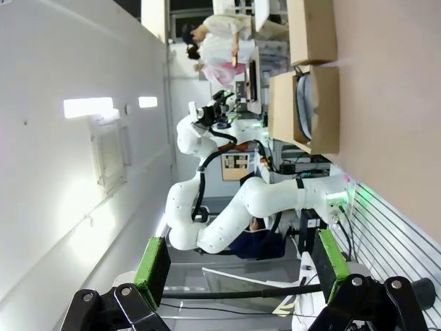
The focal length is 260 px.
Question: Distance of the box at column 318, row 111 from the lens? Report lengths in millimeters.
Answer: That's 662 millimeters.

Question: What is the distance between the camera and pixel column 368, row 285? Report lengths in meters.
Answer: It's about 0.086 meters away.

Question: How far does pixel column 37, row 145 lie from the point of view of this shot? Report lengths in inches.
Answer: Close to 68.8 inches.

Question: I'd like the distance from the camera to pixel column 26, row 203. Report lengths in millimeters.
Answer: Looks like 1588 millimeters.

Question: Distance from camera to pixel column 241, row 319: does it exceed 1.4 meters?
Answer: Yes.

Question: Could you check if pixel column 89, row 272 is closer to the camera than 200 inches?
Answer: Yes.

